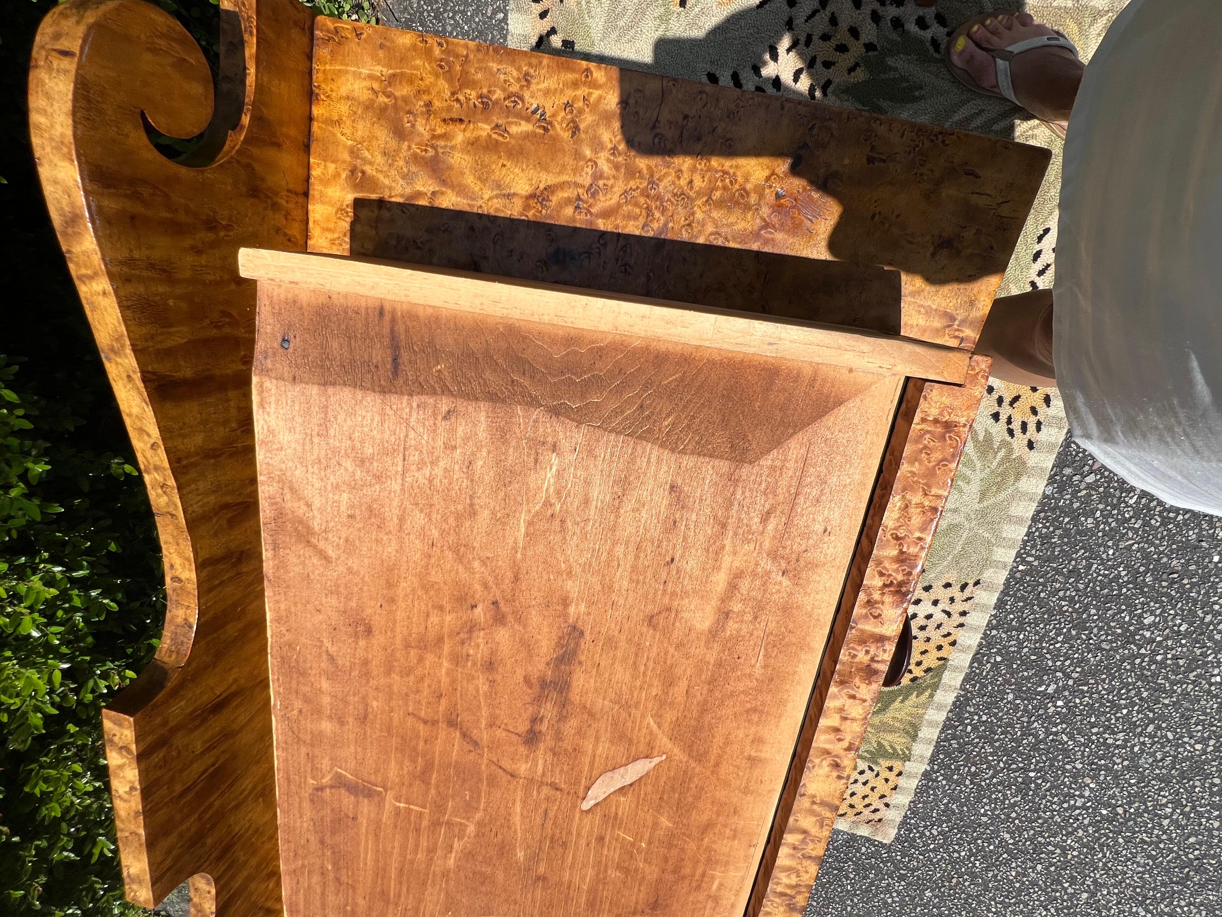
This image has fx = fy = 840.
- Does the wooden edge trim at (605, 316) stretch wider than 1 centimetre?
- yes
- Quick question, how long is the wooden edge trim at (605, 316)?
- about 51.1 centimetres
